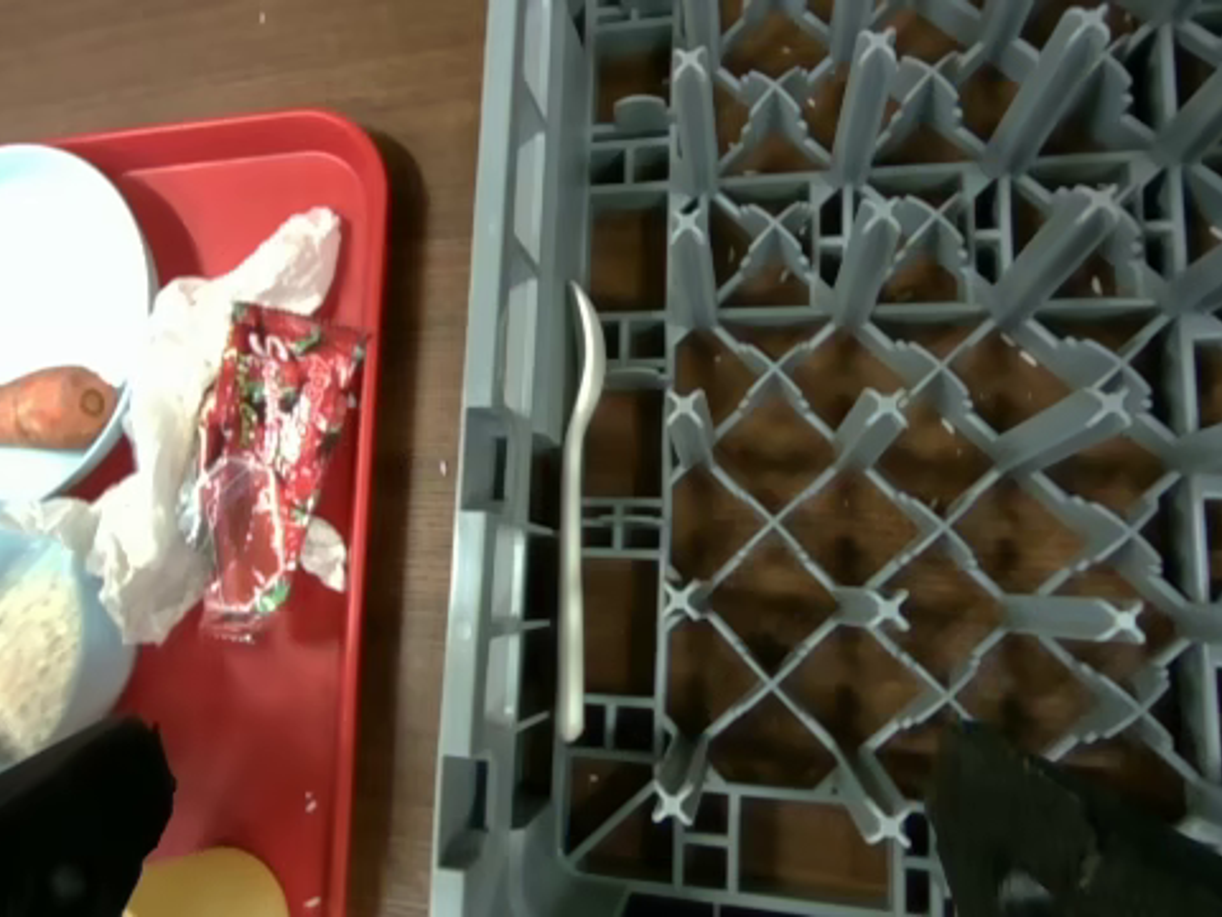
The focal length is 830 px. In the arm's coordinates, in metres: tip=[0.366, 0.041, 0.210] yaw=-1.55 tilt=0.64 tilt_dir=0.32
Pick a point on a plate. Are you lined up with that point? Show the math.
Plate: at (3, 278)
Going straight down, the gripper lands at: (668, 654)
Gap right in the picture ~ -0.325 m
Gap up in the picture ~ 0.174 m
Picture right, in the arm's axes = (cos(yaw), sin(yaw)) = (cos(-1.55), sin(-1.55)) = (0.021, -1.000)
Picture up, in the arm's axes = (-sin(yaw), cos(yaw)) = (1.000, 0.021)
Move = gap right * picture right + gap up * picture up = -0.325 * (0.021, -1.000) + 0.174 * (1.000, 0.021) = (0.167, 0.329) m
New position = tip + move = (0.366, 0.041) + (0.167, 0.329) = (0.533, 0.370) m
Distance to move = sqrt(0.167**2 + 0.329**2) = 0.369 m
Lined up (within 0.02 m)? 0.369 >= 0.02, so no
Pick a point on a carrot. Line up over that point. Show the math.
Carrot: at (49, 408)
Going straight down, the gripper lands at: (668, 654)
Gap right in the picture ~ -0.254 m
Gap up in the picture ~ 0.096 m
Picture right, in the arm's axes = (cos(yaw), sin(yaw)) = (cos(-1.55), sin(-1.55)) = (0.021, -1.000)
Picture up, in the arm's axes = (-sin(yaw), cos(yaw)) = (1.000, 0.021)
Move = gap right * picture right + gap up * picture up = -0.254 * (0.021, -1.000) + 0.096 * (1.000, 0.021) = (0.091, 0.256) m
New position = tip + move = (0.366, 0.041) + (0.091, 0.256) = (0.457, 0.297) m
Distance to move = sqrt(0.091**2 + 0.256**2) = 0.272 m
Lined up to begin with (within 0.02 m)? 0.272 >= 0.02, so no
